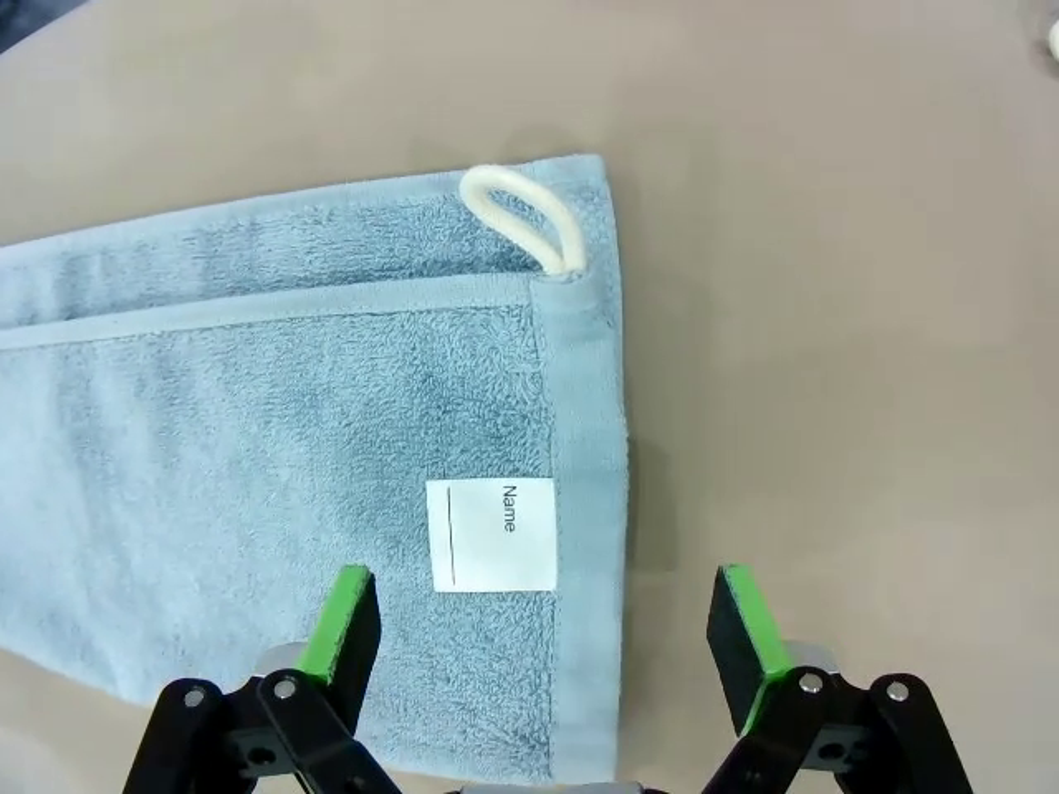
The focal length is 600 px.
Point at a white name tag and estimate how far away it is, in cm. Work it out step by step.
Position in the image: (492, 535)
Edge pixels: (429, 535), (556, 535)
Size in the image = 556 - 429 = 127 px
True size ~ 3.6 cm
Distance = focal length * true size / size in the image = 600 * 3.6 / 127 = 17.0 cm
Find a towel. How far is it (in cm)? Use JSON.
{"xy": [298, 447], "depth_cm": 16.7}
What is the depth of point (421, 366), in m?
0.158
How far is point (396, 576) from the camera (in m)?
0.170
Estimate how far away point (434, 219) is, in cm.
15.0
